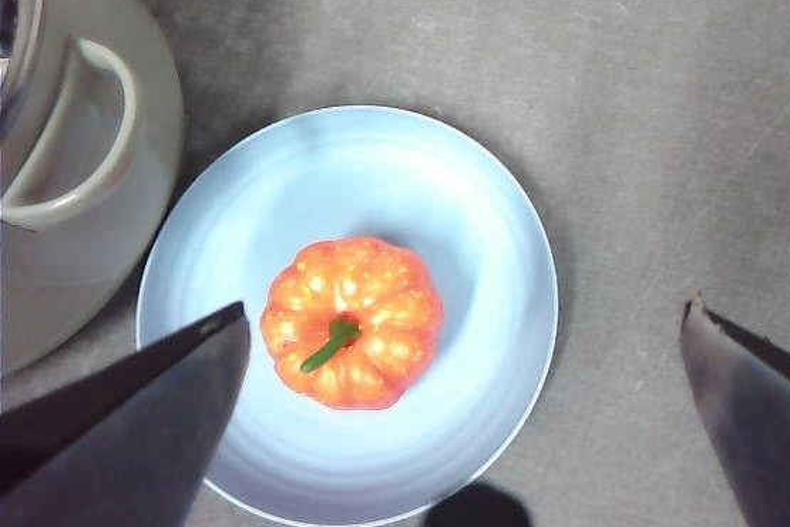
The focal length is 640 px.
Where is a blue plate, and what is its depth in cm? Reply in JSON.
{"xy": [343, 171], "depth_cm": 34.6}
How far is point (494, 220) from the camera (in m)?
0.333
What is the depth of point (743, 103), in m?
0.353
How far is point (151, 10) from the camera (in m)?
0.383
